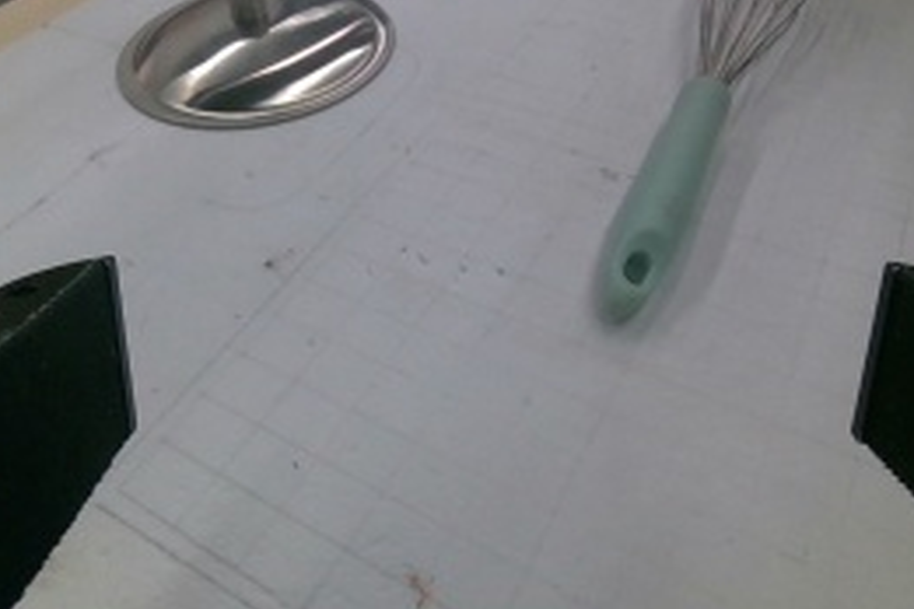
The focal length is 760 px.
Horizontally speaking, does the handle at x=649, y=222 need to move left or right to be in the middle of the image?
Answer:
left
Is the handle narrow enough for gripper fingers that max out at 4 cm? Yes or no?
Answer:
yes
